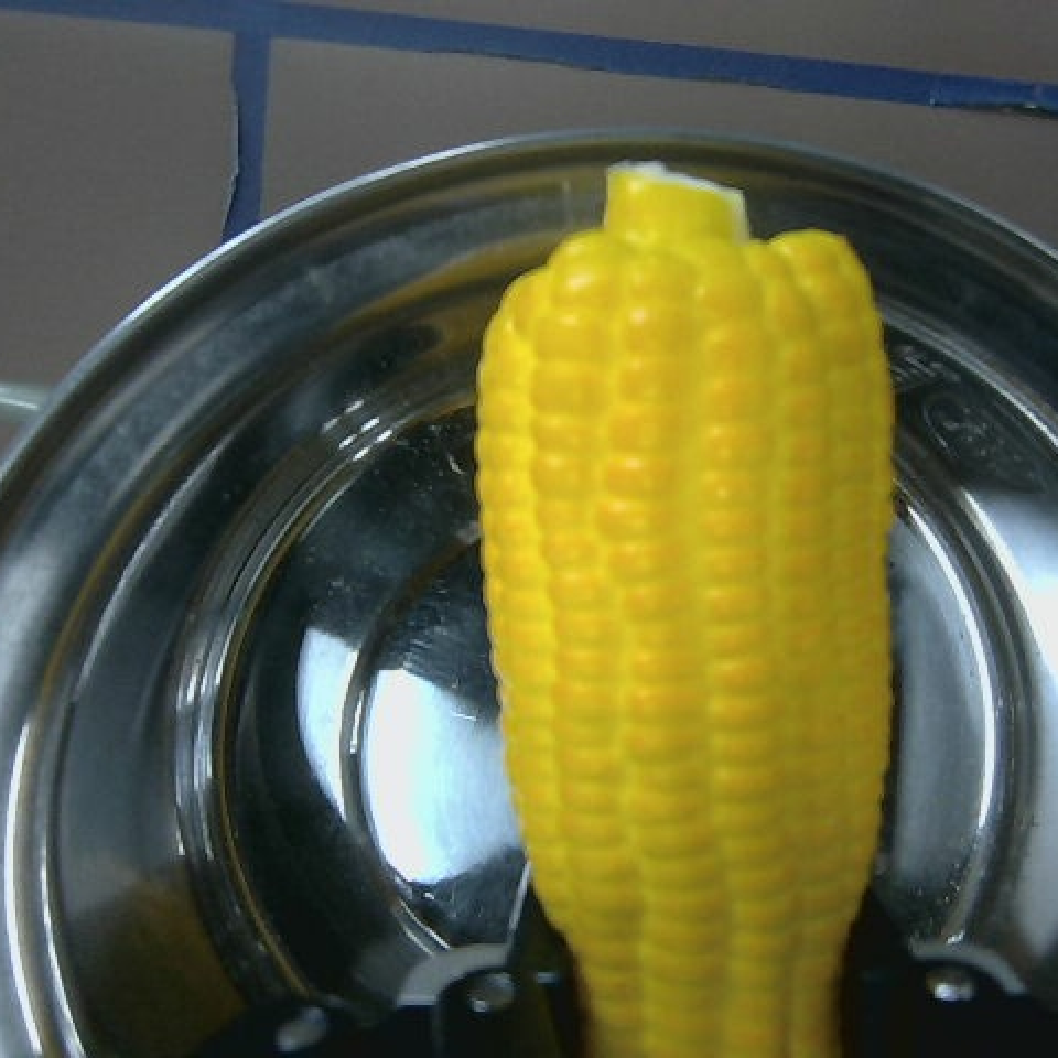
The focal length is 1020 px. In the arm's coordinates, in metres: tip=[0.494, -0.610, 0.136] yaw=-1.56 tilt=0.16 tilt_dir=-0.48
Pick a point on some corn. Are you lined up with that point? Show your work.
Corn: at (684, 402)
Where the gripper would land: (689, 900)
Error right in the picture ≈ -0.006 m
Error up in the picture ≈ 0.070 m
Picture right, in the arm's axes = (cos(yaw), sin(yaw)) = (cos(-1.56), sin(-1.56)) = (0.011, -1.000)
Picture up, in the arm's axes = (-sin(yaw), cos(yaw)) = (1.000, 0.011)
Move = error right × picture right + error up × picture up = -0.006 × (0.011, -1.000) + 0.070 × (1.000, 0.011) = (0.070, 0.007) m
New position = tip + move = (0.494, -0.610) + (0.070, 0.007) = (0.564, -0.603) m
Distance to move = √(0.070² + 0.007²) = 0.070 m
Lined up (within 0.02 m)? 0.070 ≥ 0.02, so no
